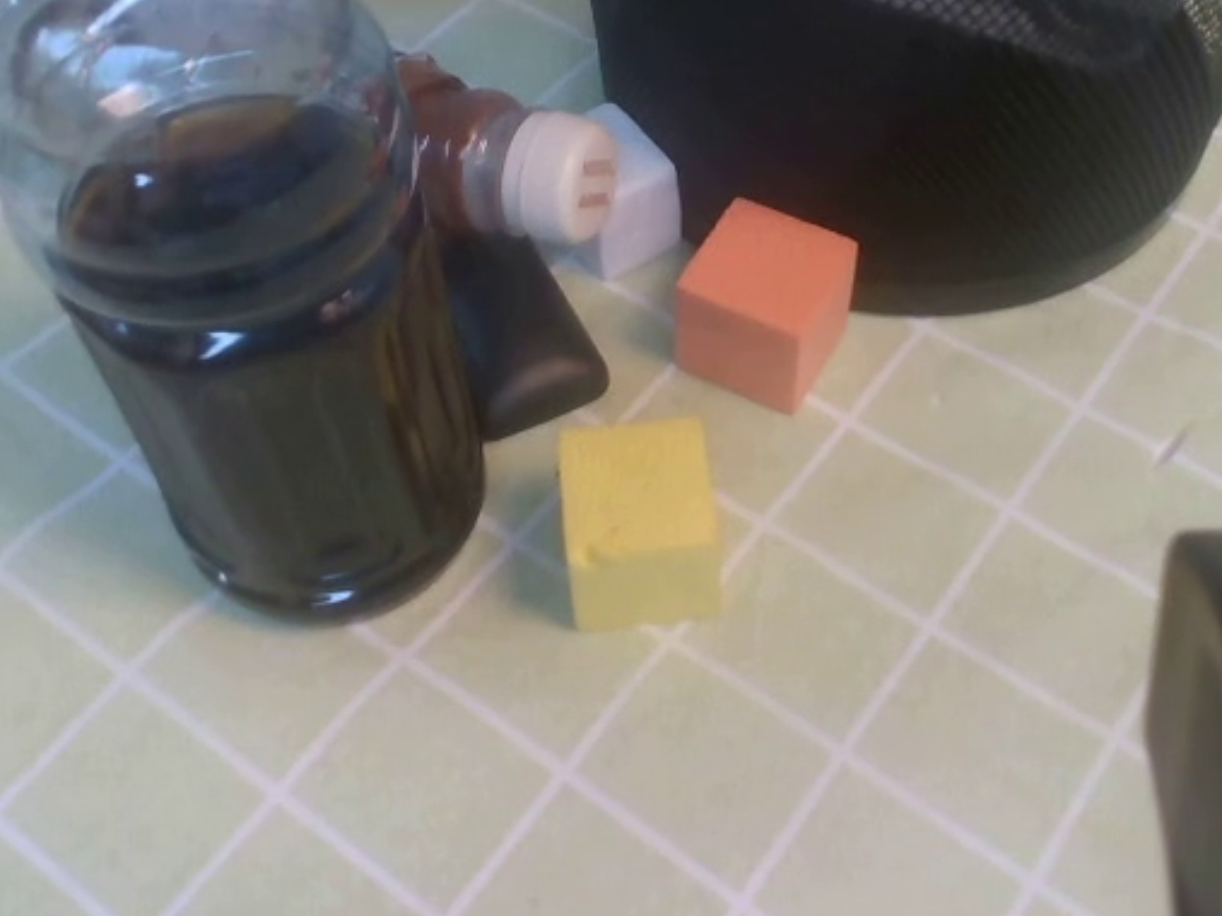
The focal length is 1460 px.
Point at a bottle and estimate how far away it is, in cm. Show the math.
Position in the image: (194, 136)
Edges: (11, 226), (411, 137)
Apparent span = √((411 − 11)² + (226 − 137)²) = 410 px
True span ≈ 6.9 cm
Distance from the camera = focal length × true span / apparent span = 1460 × 6.9 / 410 = 24.6 cm
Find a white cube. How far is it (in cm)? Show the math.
Position in the image: (639, 232)
Edges: (626, 270), (638, 129)
Apparent span = √((638 − 626)² + (270 − 129)²) = 142 px
True span ≈ 3.9 cm
Distance from the camera = focal length × true span / apparent span = 1460 × 3.9 / 142 = 40.1 cm
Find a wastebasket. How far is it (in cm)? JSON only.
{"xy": [938, 15], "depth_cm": 33.2}
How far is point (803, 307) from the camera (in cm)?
35.9
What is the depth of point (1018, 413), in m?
0.383
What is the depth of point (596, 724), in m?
0.330
